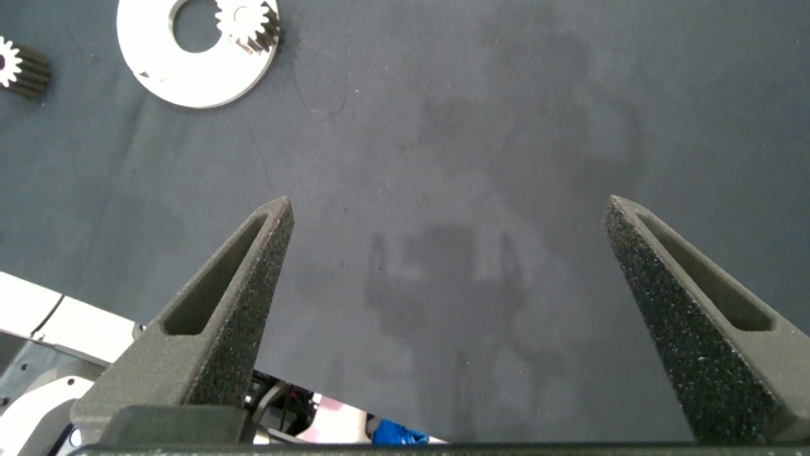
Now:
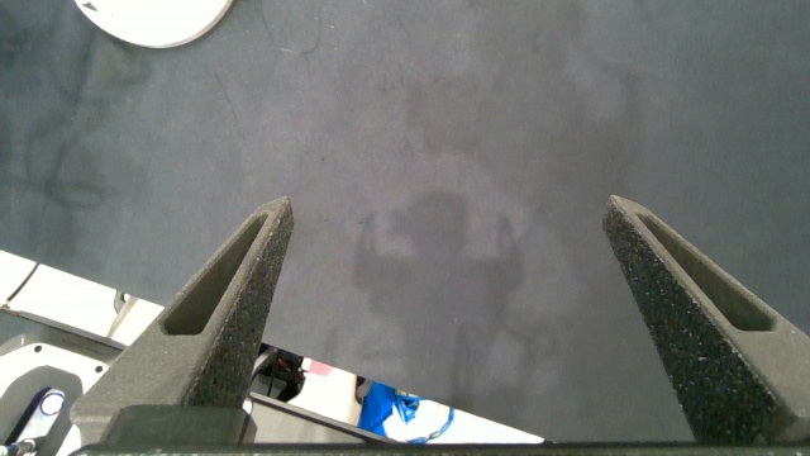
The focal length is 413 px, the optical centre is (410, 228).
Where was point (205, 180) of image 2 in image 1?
[236, 227]
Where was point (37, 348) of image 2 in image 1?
[70, 381]
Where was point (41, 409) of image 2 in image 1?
[69, 441]
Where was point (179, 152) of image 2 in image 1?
[213, 201]
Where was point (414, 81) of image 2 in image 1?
[431, 140]
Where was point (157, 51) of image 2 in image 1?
[199, 111]
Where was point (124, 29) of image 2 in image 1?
[171, 92]
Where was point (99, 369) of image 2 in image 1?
hidden
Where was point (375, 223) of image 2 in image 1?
[393, 269]
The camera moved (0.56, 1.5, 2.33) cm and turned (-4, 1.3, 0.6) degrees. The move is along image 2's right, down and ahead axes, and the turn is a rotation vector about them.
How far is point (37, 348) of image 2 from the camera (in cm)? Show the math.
In image 1: (70, 381)
Lens distortion: small
With the camera's turn undone = (70, 381) rotated by (4, -1.3, -0.6) degrees = (64, 355)
Parallax in x = 64 - 37 = 27 px
Pixels from centre = 64 - 410 = -346 px
Depth = (focal length * move right - pixels from centre * move ahead) / parallax = (413 * 0.56 - (-346) * 2.33) / 27 = (231.28 - (-806.18)) / 27 = 1037.46 / 27 = 38.4 cm
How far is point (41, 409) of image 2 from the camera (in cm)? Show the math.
In image 1: (69, 441)
Lens distortion: small
With the camera's turn undone = (69, 441) rotated by (4, -1.3, -0.6) degrees = (67, 413)
Parallax in x = 67 - 41 = 26 px
Pixels from centre = 67 - 410 = -343 px
Depth = (focal length * move right - pixels from centre * move ahead) / parallax = (413 * 0.56 - (-343) * 2.33) / 26 = (231.28 - (-799.19)) / 26 = 1030.47 / 26 = 39.6 cm
